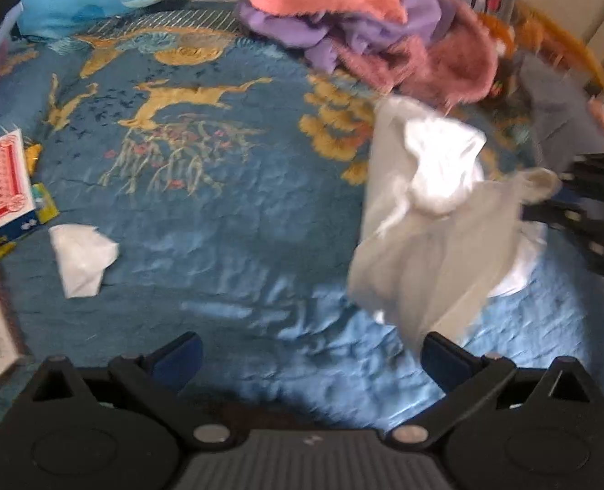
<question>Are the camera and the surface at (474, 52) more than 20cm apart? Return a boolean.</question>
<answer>True</answer>
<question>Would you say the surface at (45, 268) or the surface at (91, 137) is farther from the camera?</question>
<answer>The surface at (91, 137).</answer>
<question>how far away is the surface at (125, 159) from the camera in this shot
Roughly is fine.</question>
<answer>About 26cm.</answer>
